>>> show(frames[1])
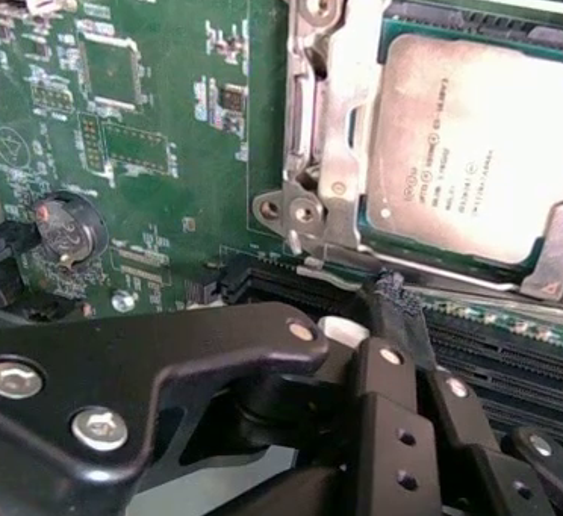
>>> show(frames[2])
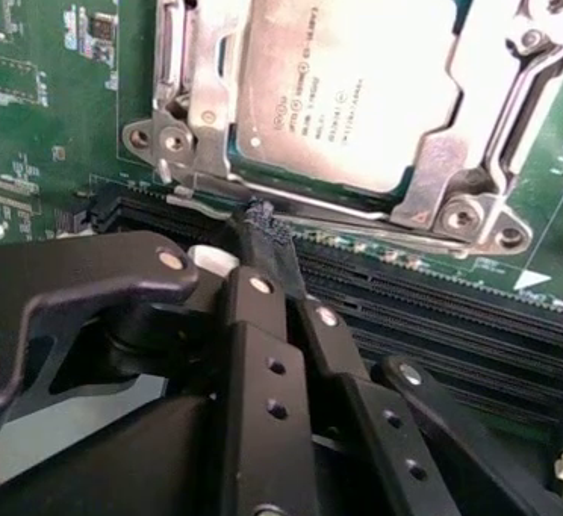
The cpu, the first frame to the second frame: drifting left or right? left
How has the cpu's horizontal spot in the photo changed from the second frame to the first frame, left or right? right
